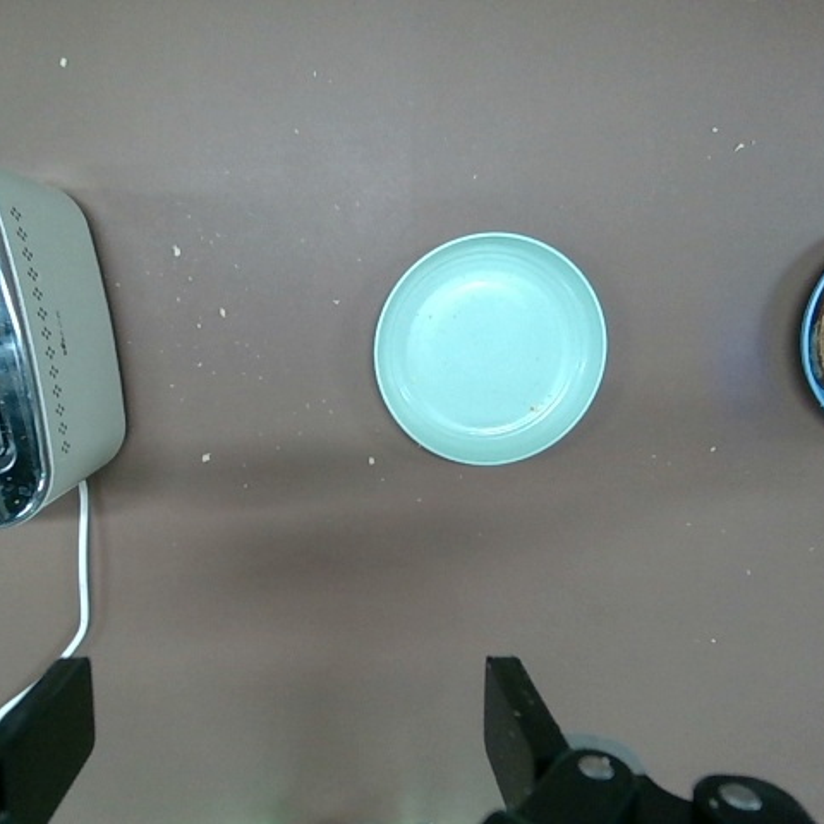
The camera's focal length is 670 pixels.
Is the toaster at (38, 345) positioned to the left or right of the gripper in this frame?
Relative to my fingers, the toaster at (38, 345) is on my left.

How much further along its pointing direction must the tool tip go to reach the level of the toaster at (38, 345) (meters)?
Looking down the gripper's axis, the fingertips are behind the toaster at (38, 345) by 0.274 meters.

